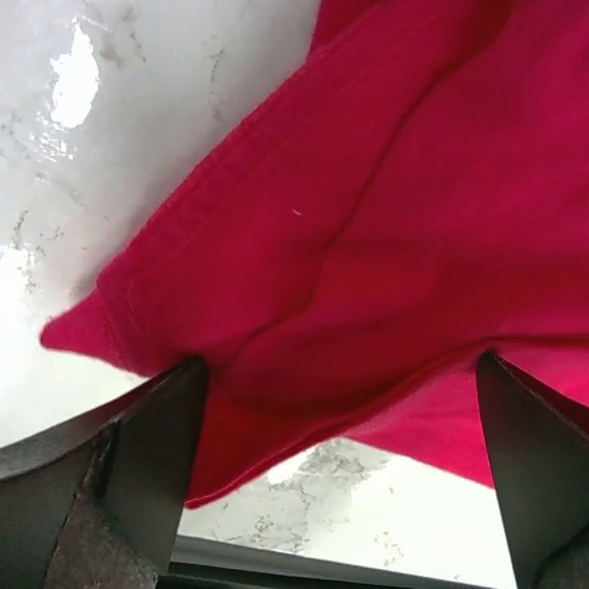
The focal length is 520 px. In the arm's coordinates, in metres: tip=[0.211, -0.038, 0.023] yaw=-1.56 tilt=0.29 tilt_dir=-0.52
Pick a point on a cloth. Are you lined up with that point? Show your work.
Cloth: at (515, 170)
Spot straight below the gripper: (337, 365)
Error right in the picture: about 0.044 m
Error up in the picture: about 0.057 m
Picture right, in the arm's axes = (cos(yaw), sin(yaw)) = (cos(-1.56), sin(-1.56)) = (0.011, -1.000)
Picture up, in the arm's axes = (-sin(yaw), cos(yaw)) = (1.000, 0.011)
Move = error right * picture right + error up * picture up = 0.044 * (0.011, -1.000) + 0.057 * (1.000, 0.011) = (0.057, -0.043) m
New position = tip + move = (0.211, -0.038) + (0.057, -0.043) = (0.268, -0.081) m
Distance to move = sqrt(0.057^2 + (-0.043)^2) = 0.071 m
Lined up (within 0.02 m)? 0.071 >= 0.02, so no
